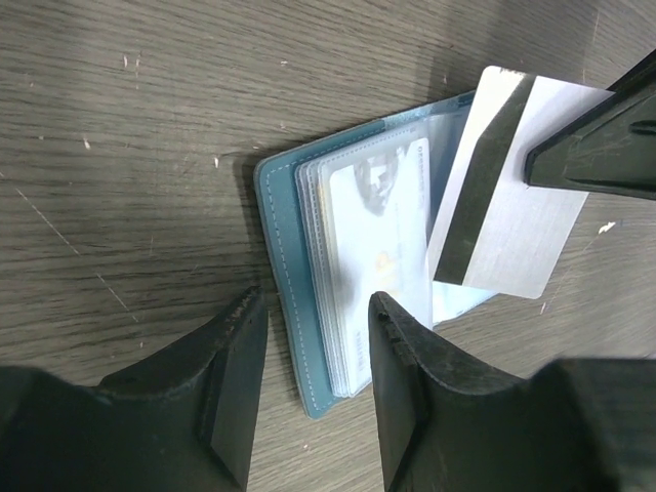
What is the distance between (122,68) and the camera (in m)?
0.108

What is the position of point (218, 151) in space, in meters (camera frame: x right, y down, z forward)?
(-0.032, -0.028, 0.129)

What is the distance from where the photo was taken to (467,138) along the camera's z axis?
167mm

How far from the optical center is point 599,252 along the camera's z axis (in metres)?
0.332

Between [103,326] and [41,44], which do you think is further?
[103,326]

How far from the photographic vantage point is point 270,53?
13.1 centimetres

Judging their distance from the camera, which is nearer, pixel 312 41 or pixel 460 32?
pixel 312 41

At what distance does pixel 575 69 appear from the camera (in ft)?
0.791

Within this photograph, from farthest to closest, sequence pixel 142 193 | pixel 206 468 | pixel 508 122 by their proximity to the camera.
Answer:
pixel 508 122
pixel 142 193
pixel 206 468

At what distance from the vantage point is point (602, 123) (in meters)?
0.151

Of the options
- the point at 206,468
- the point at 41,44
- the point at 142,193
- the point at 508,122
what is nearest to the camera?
the point at 206,468

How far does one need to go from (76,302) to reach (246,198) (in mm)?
56

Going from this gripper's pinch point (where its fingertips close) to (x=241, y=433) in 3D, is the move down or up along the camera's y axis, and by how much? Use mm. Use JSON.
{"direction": "down", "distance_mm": 25}

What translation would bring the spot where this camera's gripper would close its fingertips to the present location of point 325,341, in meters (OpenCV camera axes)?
(0.003, 0.016, 0.012)

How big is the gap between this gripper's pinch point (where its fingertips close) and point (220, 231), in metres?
0.039

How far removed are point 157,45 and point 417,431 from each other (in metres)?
0.107

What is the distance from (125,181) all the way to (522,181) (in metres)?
0.140

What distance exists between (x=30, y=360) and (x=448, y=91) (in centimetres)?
17.2

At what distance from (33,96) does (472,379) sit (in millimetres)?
109

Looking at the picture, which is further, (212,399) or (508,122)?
(508,122)

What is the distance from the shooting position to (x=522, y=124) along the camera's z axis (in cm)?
16.2

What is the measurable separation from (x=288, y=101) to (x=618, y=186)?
0.395 ft

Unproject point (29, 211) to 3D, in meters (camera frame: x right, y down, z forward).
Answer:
(-0.071, -0.008, 0.104)

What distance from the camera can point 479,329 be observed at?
0.251 m

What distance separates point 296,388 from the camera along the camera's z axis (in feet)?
0.569

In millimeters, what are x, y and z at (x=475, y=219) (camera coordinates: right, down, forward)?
(59, -11, 180)

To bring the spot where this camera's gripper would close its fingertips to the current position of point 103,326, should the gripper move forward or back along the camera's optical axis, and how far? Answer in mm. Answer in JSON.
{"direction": "back", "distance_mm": 28}
